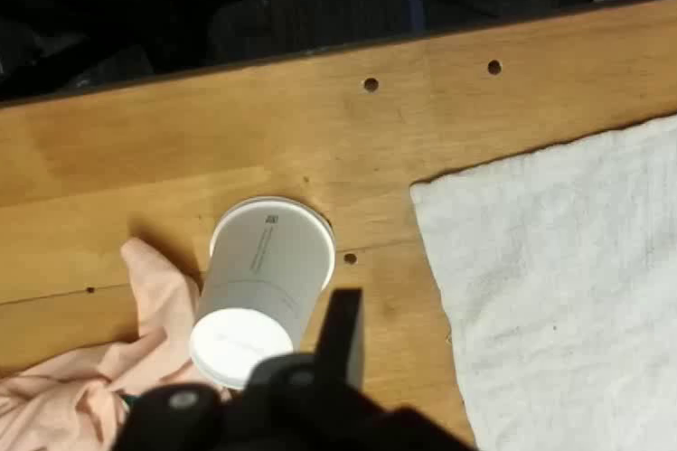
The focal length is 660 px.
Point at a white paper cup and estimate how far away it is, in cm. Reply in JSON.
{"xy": [273, 241], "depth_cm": 43.1}
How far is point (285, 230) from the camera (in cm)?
44.2
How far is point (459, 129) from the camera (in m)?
0.447
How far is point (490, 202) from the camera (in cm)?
47.1
